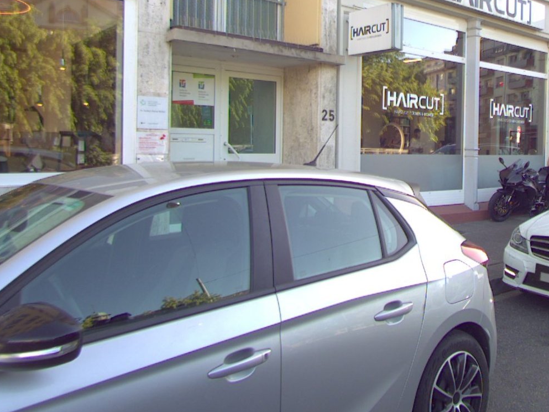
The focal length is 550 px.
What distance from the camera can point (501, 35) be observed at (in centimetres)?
1012

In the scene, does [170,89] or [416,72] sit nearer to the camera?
[170,89]

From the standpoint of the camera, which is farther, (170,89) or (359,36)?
(359,36)

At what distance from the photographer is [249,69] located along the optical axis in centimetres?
792

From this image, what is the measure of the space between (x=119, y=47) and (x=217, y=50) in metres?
1.25

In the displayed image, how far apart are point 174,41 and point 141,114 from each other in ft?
3.29

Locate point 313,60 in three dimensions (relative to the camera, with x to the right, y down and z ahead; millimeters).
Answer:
(552, -1986, 7614)

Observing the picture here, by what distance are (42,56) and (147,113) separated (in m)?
4.91

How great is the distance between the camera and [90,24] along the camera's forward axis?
783 centimetres

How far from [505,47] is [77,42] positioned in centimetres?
941

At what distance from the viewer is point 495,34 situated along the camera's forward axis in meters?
10.00

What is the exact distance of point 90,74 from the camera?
7.76 m

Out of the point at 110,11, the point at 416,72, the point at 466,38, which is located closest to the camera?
the point at 110,11

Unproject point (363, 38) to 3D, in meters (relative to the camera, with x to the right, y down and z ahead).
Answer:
(1.24, -2.27, 7.47)

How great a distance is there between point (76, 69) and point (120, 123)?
2671mm

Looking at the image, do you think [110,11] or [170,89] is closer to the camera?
[170,89]

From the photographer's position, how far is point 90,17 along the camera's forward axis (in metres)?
7.82

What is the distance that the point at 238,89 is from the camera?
9.53 m

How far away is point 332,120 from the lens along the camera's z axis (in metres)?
7.74

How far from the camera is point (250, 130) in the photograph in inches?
362

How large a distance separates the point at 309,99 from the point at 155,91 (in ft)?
7.67

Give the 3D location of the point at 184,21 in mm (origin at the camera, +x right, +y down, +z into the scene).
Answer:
(-1167, -2315, 7175)

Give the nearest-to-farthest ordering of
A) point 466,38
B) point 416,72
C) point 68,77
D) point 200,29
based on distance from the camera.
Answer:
point 200,29 → point 68,77 → point 466,38 → point 416,72
